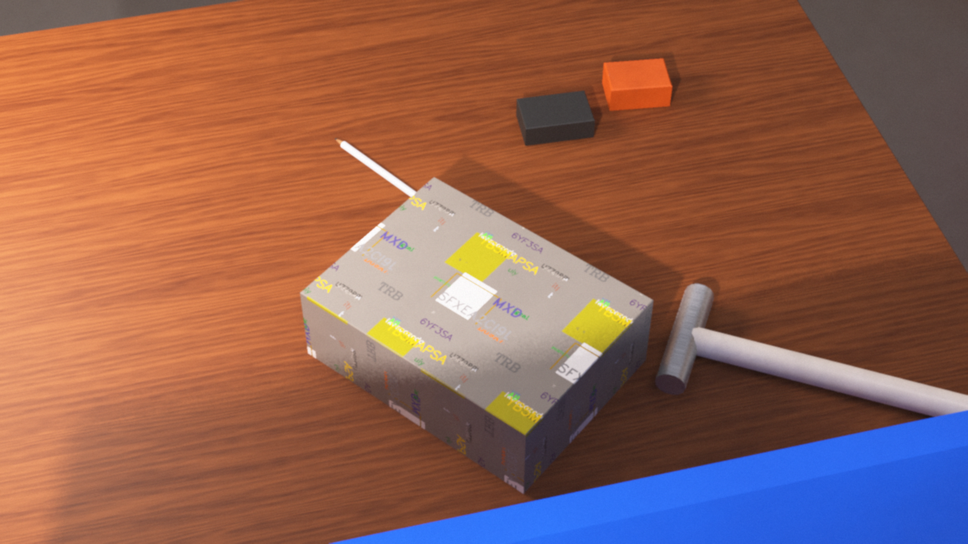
* **camera-nearest of the hammer at (786, 364) and the block at (637, 85):** hammer
* **the surface at (468, 251) range from camera (feet):** 4.3
* **the pen at (376, 168) camera depth (feet):** 4.9
* **the box at (555, 118)/the surface at (362, 327) farther from lens:** box at (555, 118)
* **camera depth of the surface at (547, 201) (feet):** 4.8
